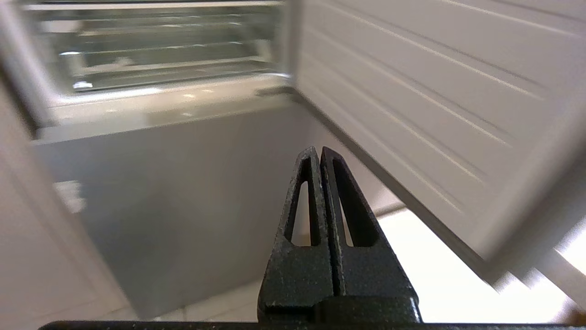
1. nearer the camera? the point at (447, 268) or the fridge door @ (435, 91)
the fridge door @ (435, 91)
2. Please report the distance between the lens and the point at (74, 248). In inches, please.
around 32.0 inches
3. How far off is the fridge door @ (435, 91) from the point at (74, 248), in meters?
around 0.964 meters
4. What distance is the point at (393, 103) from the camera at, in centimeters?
around 42.3 centimeters
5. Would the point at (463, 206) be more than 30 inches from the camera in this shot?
no
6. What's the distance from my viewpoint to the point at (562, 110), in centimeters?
around 25.8 centimeters
